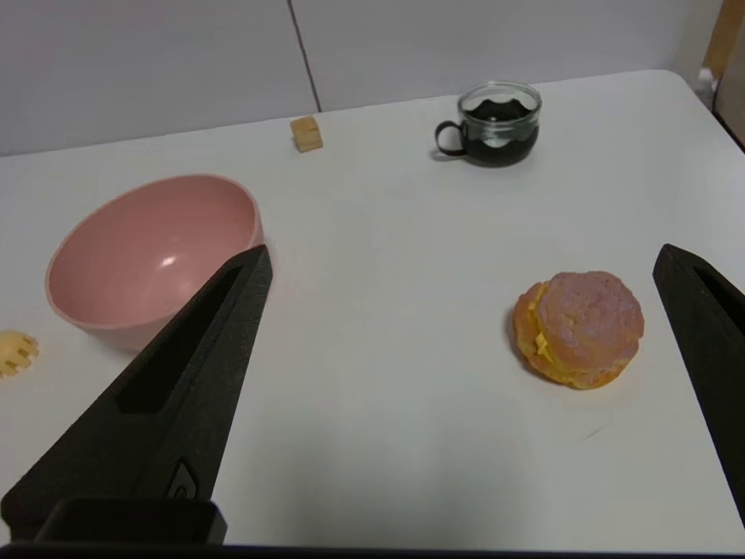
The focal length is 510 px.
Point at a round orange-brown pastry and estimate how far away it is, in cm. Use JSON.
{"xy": [579, 328], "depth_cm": 28.9}
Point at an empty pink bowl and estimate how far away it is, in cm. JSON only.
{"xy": [150, 251], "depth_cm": 41.5}
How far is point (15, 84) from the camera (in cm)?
54.3
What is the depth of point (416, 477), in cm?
29.6
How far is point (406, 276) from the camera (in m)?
0.403
